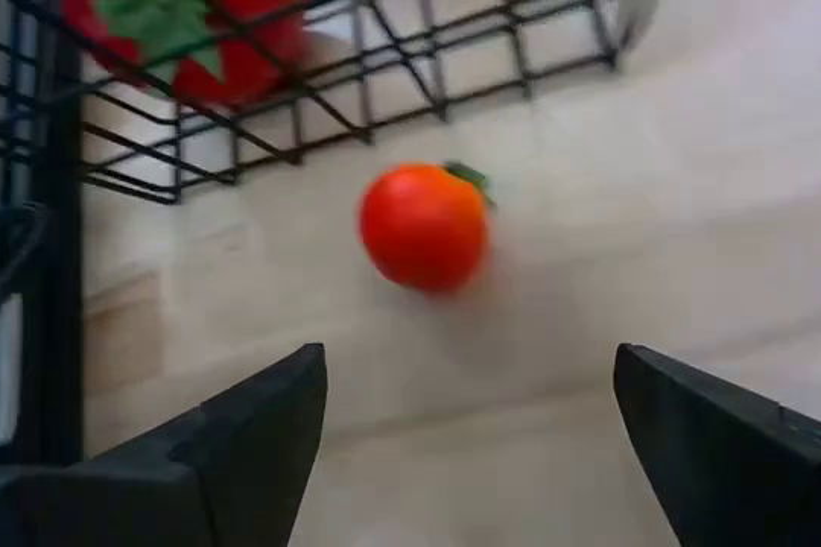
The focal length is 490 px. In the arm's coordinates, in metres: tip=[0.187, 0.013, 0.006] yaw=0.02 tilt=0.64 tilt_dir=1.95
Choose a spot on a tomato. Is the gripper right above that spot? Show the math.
Tomato: pixel (421, 207)
Where the gripper would land: (489, 370)
Gap right in the picture ≈ -0.010 m
Gap up in the picture ≈ 0.036 m
Picture right, in the arm's axes = (cos(yaw), sin(yaw)) = (cos(0.02), sin(0.02)) = (1.000, 0.020)
Picture up, in the arm's axes = (-sin(yaw), cos(yaw)) = (-0.020, 1.000)
Move = gap right · picture right + gap up · picture up = -0.010 · (1.000, 0.020) + 0.036 · (-0.020, 1.000) = (-0.011, 0.036) m
Target = tip + move = (0.187, 0.013) + (-0.011, 0.036) = (0.176, 0.049) m
Distance to move = √((-0.011)² + 0.036²) = 0.038 m
Lined up (within 0.02 m)? 0.038 ≥ 0.02, so no
